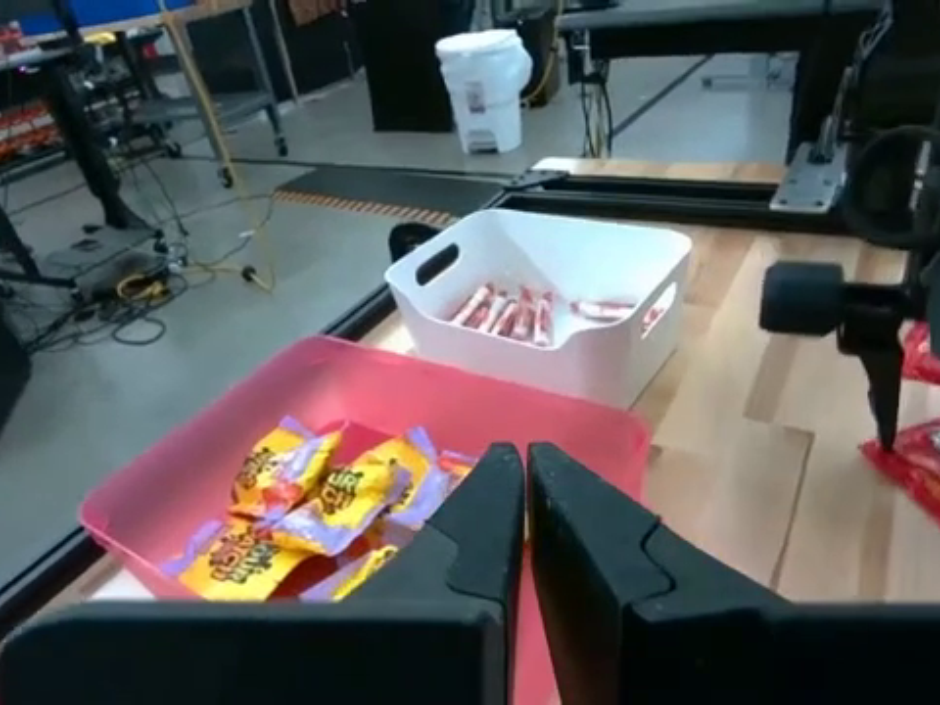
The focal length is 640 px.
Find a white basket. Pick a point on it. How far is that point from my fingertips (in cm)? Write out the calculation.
Where the fingertips would meet: pixel (524, 469), depth ~ 11.0 cm
White basket: pixel (592, 261), depth ~ 50.6 cm
Forward = object depth - fingertip depth = 50.6 - 11.0 = 39.6 cm
Right of the fingertips ~ 9.1 cm
Down from the fingertips ~ -9.6 cm
Total distance = sqrt(forward**2 + right**2 + down**2) = sqrt(39.6**2 + 9.1**2 + (-9.6)**2) = 41.8 cm
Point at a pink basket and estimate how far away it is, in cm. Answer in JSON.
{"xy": [331, 382], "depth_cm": 45.3}
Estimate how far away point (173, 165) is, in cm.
455.2
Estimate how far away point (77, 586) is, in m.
0.374
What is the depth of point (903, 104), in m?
0.489
